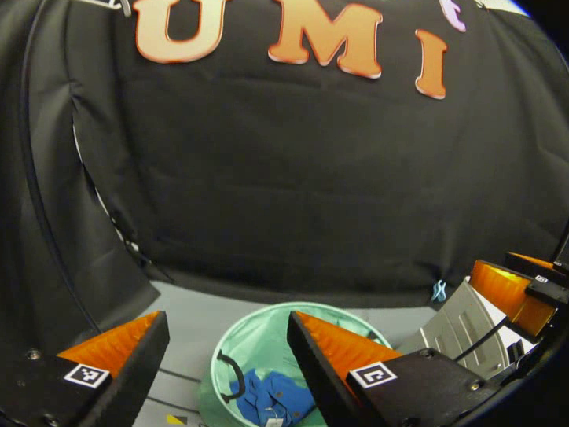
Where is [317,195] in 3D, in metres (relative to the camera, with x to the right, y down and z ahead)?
(0.111, -0.067, 0.837)

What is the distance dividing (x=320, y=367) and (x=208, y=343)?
91.1cm

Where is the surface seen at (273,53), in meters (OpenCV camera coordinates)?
(-0.005, -0.506, 0.577)

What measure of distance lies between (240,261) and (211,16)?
1.008m

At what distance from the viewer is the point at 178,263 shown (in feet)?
3.344

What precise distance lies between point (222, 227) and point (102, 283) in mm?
556

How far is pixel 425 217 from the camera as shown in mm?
853

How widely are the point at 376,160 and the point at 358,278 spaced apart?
589mm

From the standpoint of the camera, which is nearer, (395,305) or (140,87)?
(140,87)

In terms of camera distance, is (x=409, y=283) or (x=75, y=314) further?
(x=409, y=283)

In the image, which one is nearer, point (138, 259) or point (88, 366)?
point (88, 366)

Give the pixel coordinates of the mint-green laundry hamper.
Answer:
[255, 343]

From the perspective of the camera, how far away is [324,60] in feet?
1.955

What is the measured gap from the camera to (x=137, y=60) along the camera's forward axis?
0.546m

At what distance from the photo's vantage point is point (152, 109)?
643 millimetres

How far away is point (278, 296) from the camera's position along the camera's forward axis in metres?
1.087

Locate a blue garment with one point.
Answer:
(273, 399)

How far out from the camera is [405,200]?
84.0cm

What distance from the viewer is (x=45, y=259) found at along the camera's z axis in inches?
20.20
